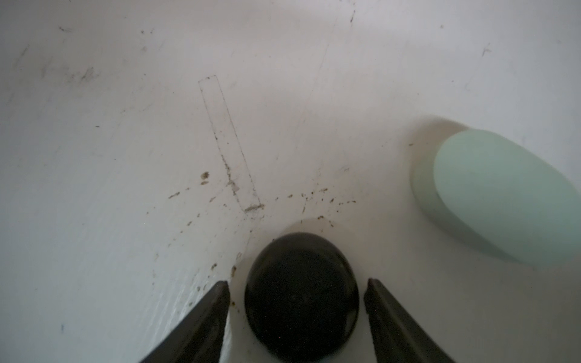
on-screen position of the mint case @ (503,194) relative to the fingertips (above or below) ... Above
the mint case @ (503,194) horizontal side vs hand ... Right
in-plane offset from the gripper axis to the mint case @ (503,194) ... Right 0.083 m; up 0.045 m
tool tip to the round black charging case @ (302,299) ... 0.014 m
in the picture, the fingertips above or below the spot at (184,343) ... Above
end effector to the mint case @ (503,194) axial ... 0.007 m
